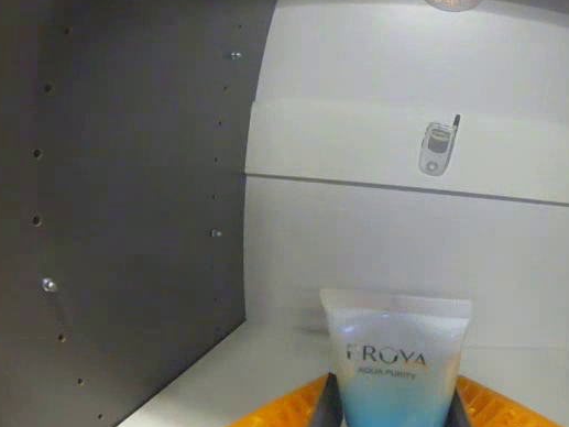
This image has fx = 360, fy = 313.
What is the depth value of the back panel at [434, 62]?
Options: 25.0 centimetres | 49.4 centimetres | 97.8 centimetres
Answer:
25.0 centimetres
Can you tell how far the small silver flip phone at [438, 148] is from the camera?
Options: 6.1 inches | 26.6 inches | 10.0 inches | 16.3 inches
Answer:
10.0 inches
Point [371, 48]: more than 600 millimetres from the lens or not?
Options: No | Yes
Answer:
No
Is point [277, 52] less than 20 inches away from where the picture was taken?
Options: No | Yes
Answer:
Yes
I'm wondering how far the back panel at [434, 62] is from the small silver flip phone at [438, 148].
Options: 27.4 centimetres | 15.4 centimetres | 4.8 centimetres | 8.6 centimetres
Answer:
8.6 centimetres
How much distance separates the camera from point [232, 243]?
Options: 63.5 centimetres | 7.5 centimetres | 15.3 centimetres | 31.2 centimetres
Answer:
31.2 centimetres
